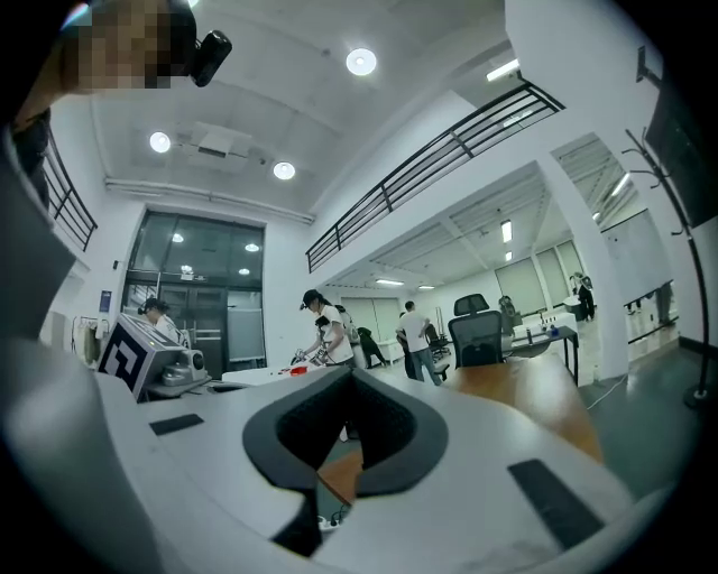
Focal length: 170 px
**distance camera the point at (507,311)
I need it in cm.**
443.2 cm

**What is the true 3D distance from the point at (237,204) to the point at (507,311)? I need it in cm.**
899.4 cm

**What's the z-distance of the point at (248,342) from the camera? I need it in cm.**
384.1 cm

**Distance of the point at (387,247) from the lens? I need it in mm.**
2865 mm

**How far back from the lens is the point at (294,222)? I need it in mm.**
5307 mm

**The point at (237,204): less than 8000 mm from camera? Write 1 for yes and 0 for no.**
1

